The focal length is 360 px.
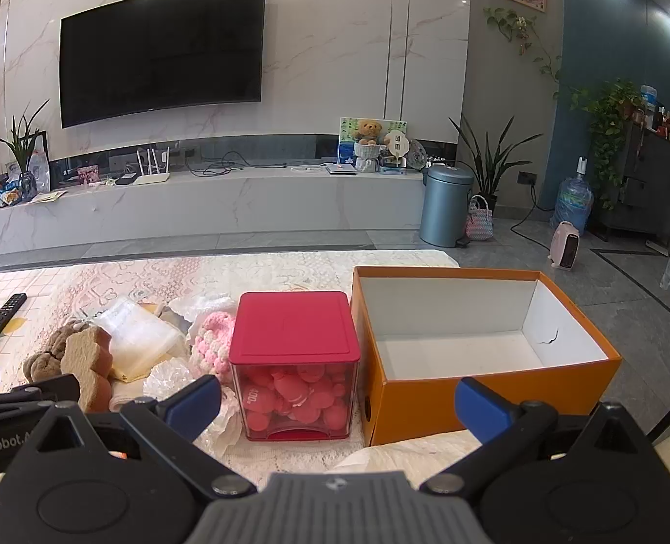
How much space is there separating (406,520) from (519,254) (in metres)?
2.070

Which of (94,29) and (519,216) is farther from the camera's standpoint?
(519,216)

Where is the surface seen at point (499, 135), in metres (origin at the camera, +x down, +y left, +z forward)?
(-0.885, -1.040, 2.051)

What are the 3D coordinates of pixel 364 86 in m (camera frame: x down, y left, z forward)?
(-1.026, -0.159, 1.832)

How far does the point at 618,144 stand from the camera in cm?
189.0

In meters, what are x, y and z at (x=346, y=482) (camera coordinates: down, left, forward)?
(0.035, -0.002, 0.054)

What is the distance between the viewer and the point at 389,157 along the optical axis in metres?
1.954

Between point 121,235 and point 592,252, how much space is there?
9.425ft

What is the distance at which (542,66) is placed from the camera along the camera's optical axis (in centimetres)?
184.0

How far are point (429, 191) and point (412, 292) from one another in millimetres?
1429

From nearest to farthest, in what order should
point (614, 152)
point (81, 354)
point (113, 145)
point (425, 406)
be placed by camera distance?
1. point (425, 406)
2. point (81, 354)
3. point (113, 145)
4. point (614, 152)

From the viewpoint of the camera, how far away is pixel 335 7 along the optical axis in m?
1.587

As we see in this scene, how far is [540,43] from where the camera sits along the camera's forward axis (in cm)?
176.5

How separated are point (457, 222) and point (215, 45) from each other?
5.063ft

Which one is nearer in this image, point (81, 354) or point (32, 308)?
point (81, 354)

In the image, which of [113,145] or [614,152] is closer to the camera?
[113,145]

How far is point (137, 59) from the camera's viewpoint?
4.795ft

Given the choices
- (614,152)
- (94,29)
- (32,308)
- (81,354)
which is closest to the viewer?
(81,354)

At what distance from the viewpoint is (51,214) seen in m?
1.598

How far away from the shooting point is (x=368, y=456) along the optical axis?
22.4cm

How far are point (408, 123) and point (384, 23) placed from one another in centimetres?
61.8

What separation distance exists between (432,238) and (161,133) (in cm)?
159.3

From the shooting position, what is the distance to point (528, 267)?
5.624 ft
